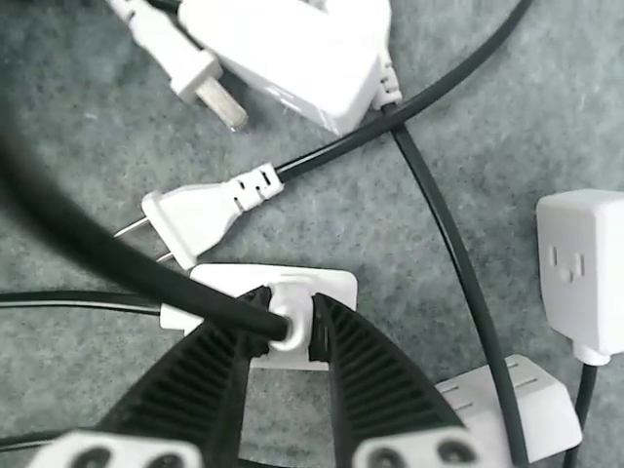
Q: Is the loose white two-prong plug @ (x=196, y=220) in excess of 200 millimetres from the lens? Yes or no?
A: No
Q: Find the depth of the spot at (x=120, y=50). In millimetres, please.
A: 130 millimetres
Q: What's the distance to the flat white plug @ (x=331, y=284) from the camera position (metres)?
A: 0.146 metres
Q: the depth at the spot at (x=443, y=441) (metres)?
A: 0.075 metres
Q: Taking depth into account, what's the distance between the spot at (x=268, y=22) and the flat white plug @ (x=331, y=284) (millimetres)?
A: 80 millimetres
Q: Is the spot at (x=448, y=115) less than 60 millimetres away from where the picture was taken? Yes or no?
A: No
